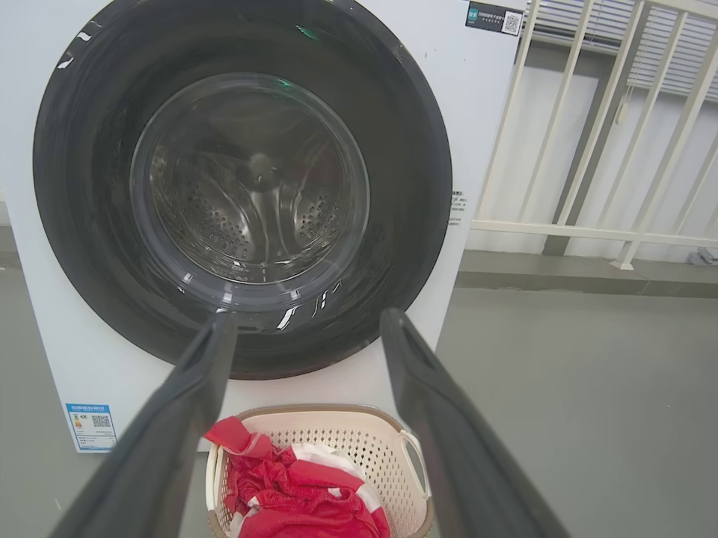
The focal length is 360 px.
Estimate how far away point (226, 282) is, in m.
0.539
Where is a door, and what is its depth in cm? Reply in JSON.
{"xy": [411, 149], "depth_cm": 41.1}
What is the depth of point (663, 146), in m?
1.444
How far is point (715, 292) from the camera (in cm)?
156.9
